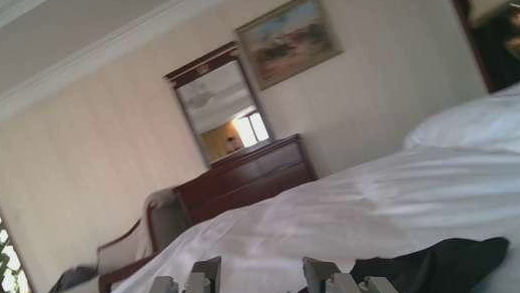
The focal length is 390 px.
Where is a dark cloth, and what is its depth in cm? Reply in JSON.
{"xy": [76, 275], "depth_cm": 361.8}
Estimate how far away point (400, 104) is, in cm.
332.0
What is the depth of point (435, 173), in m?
0.76
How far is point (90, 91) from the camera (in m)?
3.79
